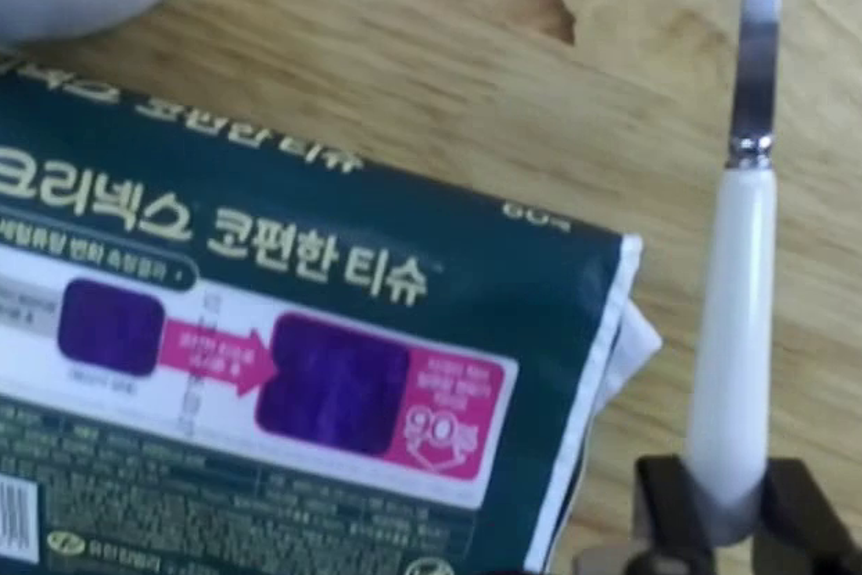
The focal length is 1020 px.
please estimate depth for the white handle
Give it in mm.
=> about 158 millimetres
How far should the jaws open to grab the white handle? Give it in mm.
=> about 11 millimetres
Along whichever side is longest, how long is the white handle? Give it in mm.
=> about 59 millimetres
